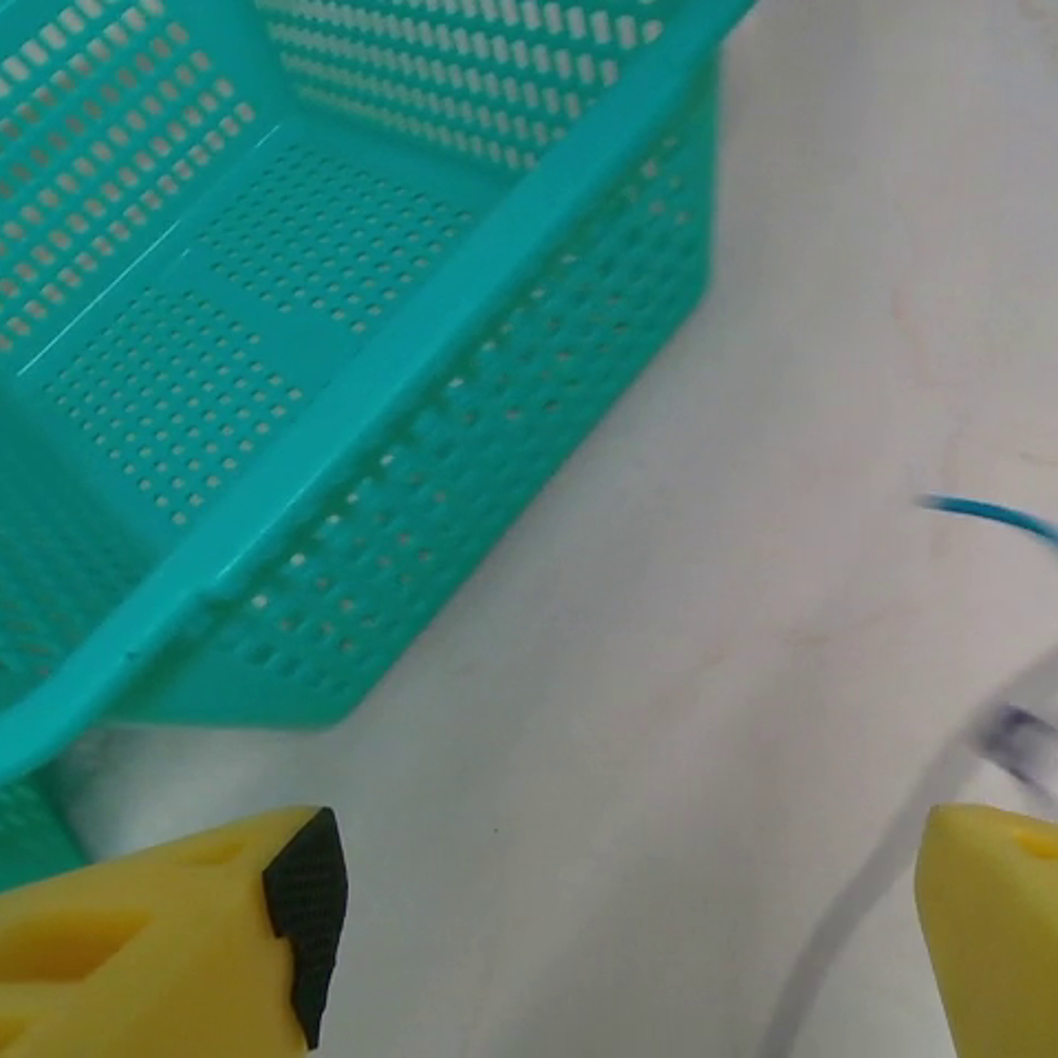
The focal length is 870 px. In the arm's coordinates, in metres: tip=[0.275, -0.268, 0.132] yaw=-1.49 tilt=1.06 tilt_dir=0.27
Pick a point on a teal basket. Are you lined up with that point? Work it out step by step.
Teal basket: at (283, 281)
Going straight down, the gripper lands at: (799, 966)
Gap right in the image: about -0.187 m
Gap up in the image: about 0.271 m
Image right, in the arm's axes = (cos(yaw), sin(yaw)) = (cos(-1.49), sin(-1.49)) = (0.081, -0.997)
Image up, in the arm's axes = (-sin(yaw), cos(yaw)) = (0.997, 0.081)
Move = gap right * image right + gap up * image up = -0.187 * (0.081, -0.997) + 0.271 * (0.997, 0.081) = (0.255, 0.208) m
Target = tip + move = (0.275, -0.268) + (0.255, 0.208) = (0.530, -0.060) m
Length of the move = sqrt(0.255^2 + 0.208^2) = 0.329 m
Lined up (within 0.02 m)? 0.329 >= 0.02, so no
